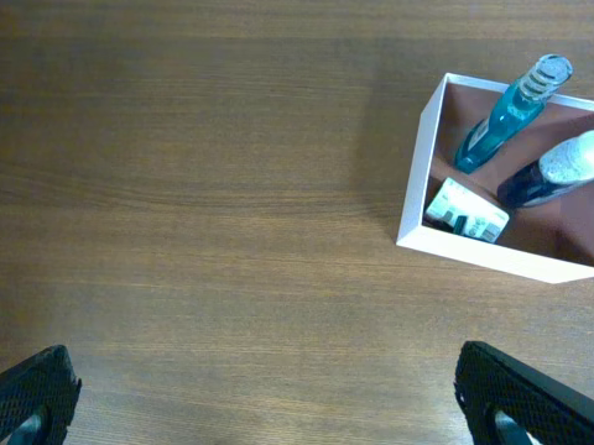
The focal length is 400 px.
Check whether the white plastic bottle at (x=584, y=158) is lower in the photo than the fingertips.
no
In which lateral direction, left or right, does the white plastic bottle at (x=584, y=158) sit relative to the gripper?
right
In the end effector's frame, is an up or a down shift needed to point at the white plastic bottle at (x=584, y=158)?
down
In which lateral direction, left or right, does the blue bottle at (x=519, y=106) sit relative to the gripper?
right
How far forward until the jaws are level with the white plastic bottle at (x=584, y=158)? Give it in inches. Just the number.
12.2
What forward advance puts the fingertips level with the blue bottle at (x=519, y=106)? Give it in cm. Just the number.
33.9
